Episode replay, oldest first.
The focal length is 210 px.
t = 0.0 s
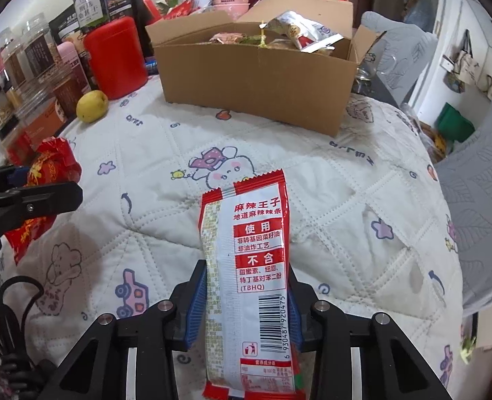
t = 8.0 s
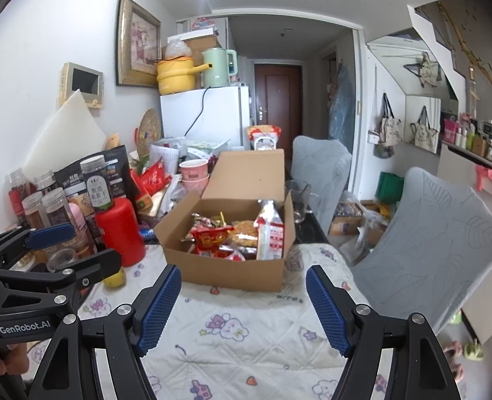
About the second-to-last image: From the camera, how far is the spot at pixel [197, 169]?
Roughly 7.0 inches.
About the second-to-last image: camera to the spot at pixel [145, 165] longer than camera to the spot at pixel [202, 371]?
Yes.
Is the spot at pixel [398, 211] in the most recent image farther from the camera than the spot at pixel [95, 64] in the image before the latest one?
Yes.
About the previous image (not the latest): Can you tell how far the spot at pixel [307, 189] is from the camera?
Roughly 6.3 inches.
